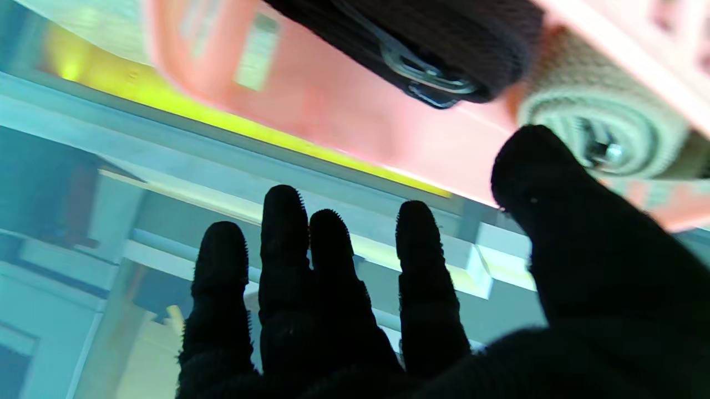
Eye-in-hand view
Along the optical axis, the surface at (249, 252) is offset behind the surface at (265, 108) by 0.265 m.
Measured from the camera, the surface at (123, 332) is 0.417 m away.
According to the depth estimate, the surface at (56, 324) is 0.424 m from the camera.
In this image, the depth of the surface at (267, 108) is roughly 0.154 m.
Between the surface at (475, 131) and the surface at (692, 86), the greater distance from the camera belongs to the surface at (475, 131).
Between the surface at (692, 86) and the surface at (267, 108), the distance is 0.152 m.
